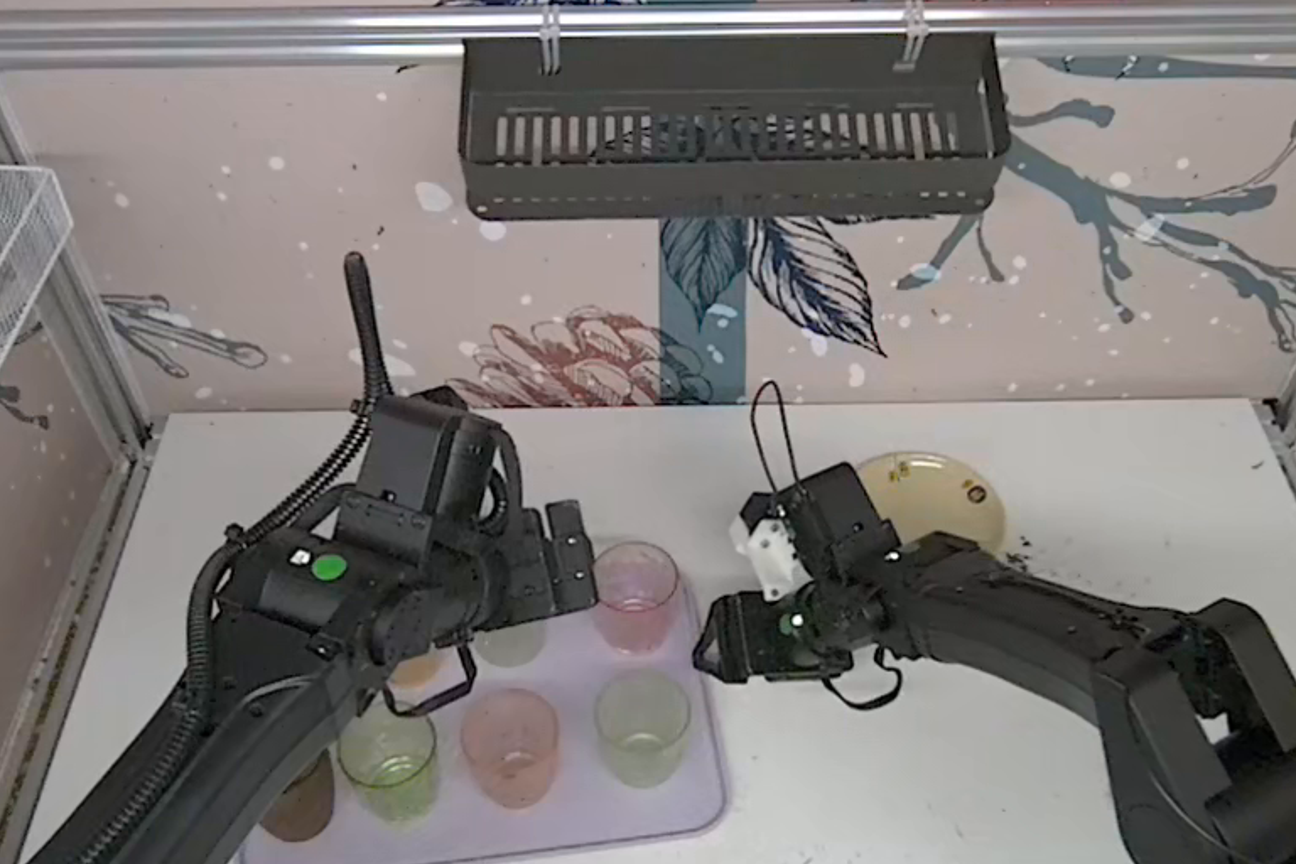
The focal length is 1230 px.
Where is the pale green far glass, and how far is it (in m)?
(643, 721), 0.992 m
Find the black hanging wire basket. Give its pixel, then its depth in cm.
(652, 129), 107.4 cm
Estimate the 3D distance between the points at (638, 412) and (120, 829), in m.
0.85
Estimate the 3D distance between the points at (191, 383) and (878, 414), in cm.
69.4
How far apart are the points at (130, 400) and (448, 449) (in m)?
0.76
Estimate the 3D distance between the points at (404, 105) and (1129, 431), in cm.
76.0
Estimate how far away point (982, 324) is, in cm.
119.4
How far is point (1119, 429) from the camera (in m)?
1.23
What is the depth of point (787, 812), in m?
0.95
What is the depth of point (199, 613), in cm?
53.1
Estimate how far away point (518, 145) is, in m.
0.94
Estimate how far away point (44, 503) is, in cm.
119.2
